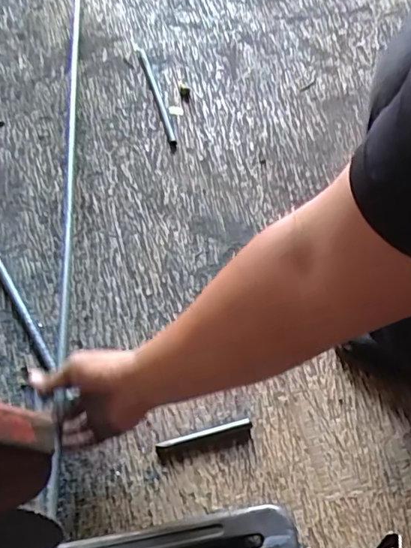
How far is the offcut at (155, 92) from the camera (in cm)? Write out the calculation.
Opposite edges: (138, 46), (175, 150)
Actual size ≈ 18.7 cm
Size in pixels = √((175 − 138)² + (150 − 46)²) = 110 px
Focal length ≈ 520 px
Distance = focal length × actual size ÷ size in pixels = 520 × 18.7 ÷ 110 = 88.4 cm
